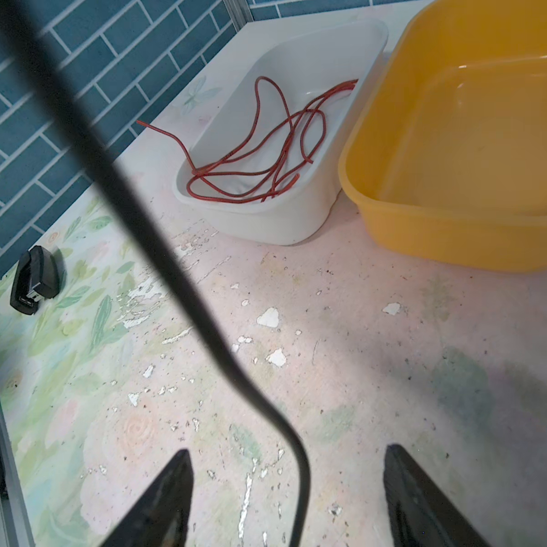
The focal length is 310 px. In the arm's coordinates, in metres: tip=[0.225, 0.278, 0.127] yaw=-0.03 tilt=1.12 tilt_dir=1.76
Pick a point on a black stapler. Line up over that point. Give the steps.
Black stapler: at (35, 281)
Where the gripper would land: (360, 487)
Offset right in the picture: about -0.381 m
Offset up in the picture: about 0.222 m
Picture right, in the arm's axes = (cos(yaw), sin(yaw)) = (cos(-0.03), sin(-0.03)) = (1.000, -0.030)
Picture up, in the arm's axes = (-sin(yaw), cos(yaw)) = (0.030, 1.000)
Move = offset right * picture right + offset up * picture up = -0.381 * (1.000, -0.030) + 0.222 * (0.030, 1.000) = (-0.374, 0.233) m
Goal = tip + move = (0.225, 0.278) + (-0.374, 0.233) = (-0.149, 0.511) m
Distance to move = sqrt((-0.374)^2 + 0.233^2) = 0.441 m
Lined up to begin with (within 0.02 m)? 0.441 >= 0.02, so no
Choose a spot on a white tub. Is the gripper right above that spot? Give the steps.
White tub: at (333, 55)
Where the gripper would land: (360, 487)
Offset right in the picture: about 0.038 m (measured in the arm's xy plane; from this camera angle, the point appears left of the landing spot)
Offset up in the picture: about 0.397 m
Picture right, in the arm's axes = (cos(yaw), sin(yaw)) = (cos(-0.03), sin(-0.03)) = (1.000, -0.030)
Picture up, in the arm's axes = (-sin(yaw), cos(yaw)) = (0.030, 1.000)
Move = offset right * picture right + offset up * picture up = 0.038 * (1.000, -0.030) + 0.397 * (0.030, 1.000) = (0.050, 0.396) m
Goal = tip + move = (0.225, 0.278) + (0.050, 0.396) = (0.275, 0.674) m
Distance to move = sqrt(0.050^2 + 0.396^2) = 0.399 m
Lined up (within 0.02 m)? 0.399 >= 0.02, so no
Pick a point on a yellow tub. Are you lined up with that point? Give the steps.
Yellow tub: at (506, 139)
Where the gripper would land: (360, 487)
Offset right in the picture: about 0.156 m
Offset up in the picture: about 0.227 m
Picture right, in the arm's axes = (cos(yaw), sin(yaw)) = (cos(-0.03), sin(-0.03)) = (1.000, -0.030)
Picture up, in the arm's axes = (-sin(yaw), cos(yaw)) = (0.030, 1.000)
Move = offset right * picture right + offset up * picture up = 0.156 * (1.000, -0.030) + 0.227 * (0.030, 1.000) = (0.163, 0.222) m
Goal = tip + move = (0.225, 0.278) + (0.163, 0.222) = (0.388, 0.500) m
Distance to move = sqrt(0.163^2 + 0.222^2) = 0.275 m
Lined up (within 0.02 m)? 0.275 >= 0.02, so no
